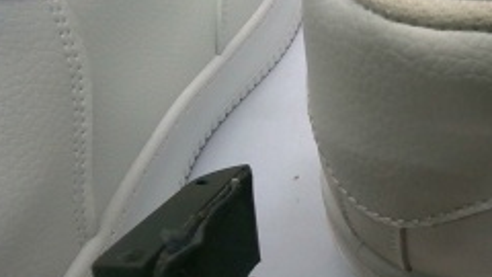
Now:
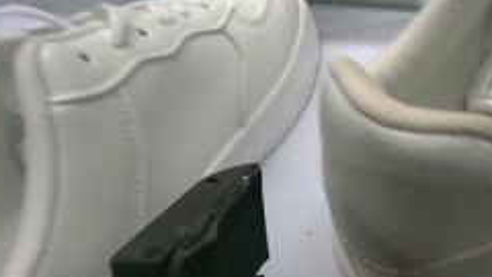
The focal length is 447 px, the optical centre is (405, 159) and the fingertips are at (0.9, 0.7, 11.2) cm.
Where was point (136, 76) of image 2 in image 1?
out of view
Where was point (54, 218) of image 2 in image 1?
out of view
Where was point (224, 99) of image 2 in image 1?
[195, 17]
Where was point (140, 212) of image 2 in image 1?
[85, 145]
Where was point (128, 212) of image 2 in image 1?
[68, 144]
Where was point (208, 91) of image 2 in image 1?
[173, 5]
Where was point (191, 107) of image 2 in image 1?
[152, 23]
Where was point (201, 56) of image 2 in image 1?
out of view
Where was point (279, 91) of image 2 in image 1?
[264, 15]
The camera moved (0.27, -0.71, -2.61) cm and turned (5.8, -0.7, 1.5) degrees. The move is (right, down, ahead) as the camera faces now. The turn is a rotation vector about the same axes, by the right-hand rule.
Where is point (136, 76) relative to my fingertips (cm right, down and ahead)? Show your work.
Match in image 1: out of view, so can't triangulate
Estimated depth ≈ 14.9 cm
Right of the camera = (x − centre x) × depth ÷ focal length = (136 − 405) × 14.9 ÷ 447 = -9.0 cm
Down from the camera = (y − centre y) × depth ÷ focal length = (76 − 159) × 14.9 ÷ 447 = -2.8 cm
From the fingertips = (right, down, depth) − fingertips = (-9.0, -2.8, 14.9) − (0.9, 0.7, 11.2) = (-9.9, -3.5, 3.7) cm
Is that point where the fingertips would close? no
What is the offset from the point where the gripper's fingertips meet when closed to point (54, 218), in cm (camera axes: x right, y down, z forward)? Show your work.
Match in image 1: out of view, so can't triangulate
Estimated depth ≈ 12.3 cm
Right of the camera = (x − centre x) × depth ÷ focal length = (54 − 405) × 12.3 ÷ 447 = -9.7 cm
Down from the camera = (y − centre y) × depth ÷ focal length = (218 − 159) × 12.3 ÷ 447 = 1.6 cm
From the fingertips = (right, down, depth) − fingertips = (-9.7, 1.6, 12.3) − (0.9, 0.7, 11.2) = (-10.6, 0.9, 1.1) cm
Is that point where the fingertips would close? no
